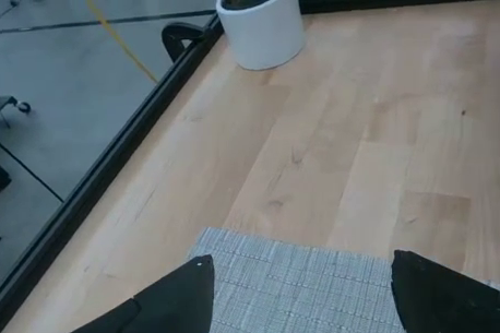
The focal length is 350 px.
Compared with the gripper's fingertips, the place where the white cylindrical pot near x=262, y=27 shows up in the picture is higher.
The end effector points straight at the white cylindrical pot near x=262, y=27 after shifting 0.017 m to the left and 0.102 m up.
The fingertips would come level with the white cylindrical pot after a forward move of 0.338 m.
